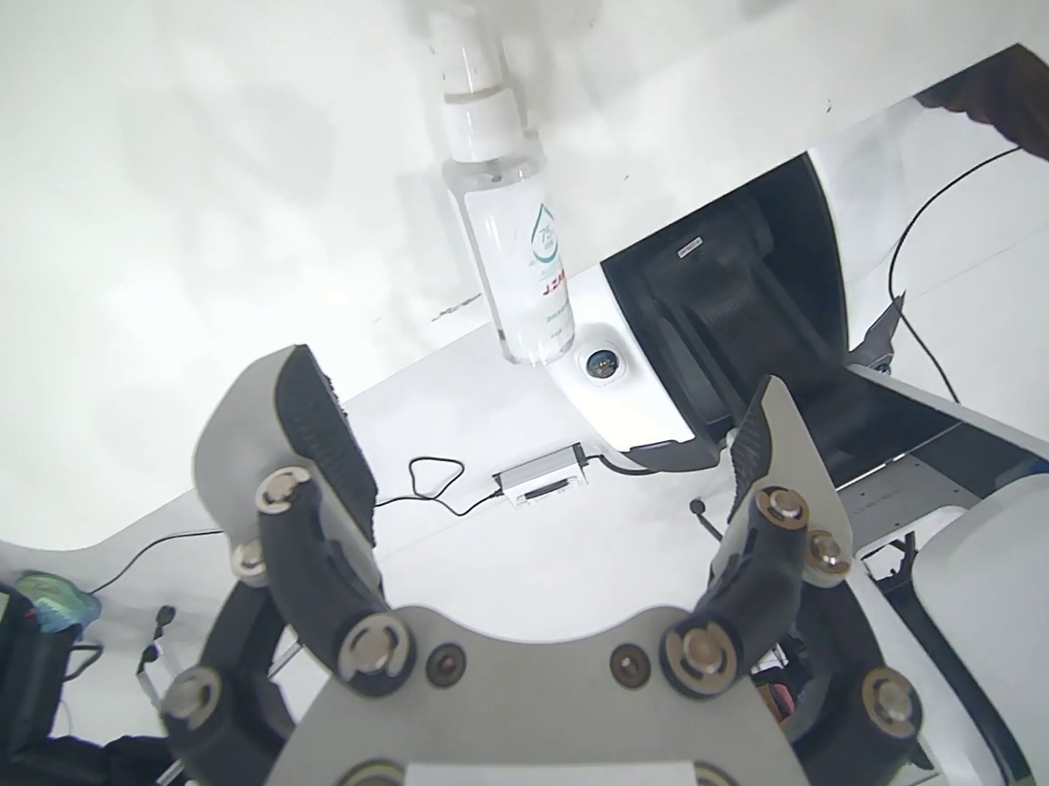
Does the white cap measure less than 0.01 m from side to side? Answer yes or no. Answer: no
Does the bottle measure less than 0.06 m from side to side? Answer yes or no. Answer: yes
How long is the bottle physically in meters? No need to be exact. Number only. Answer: 0.14
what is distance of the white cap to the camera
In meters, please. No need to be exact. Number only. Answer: 0.14
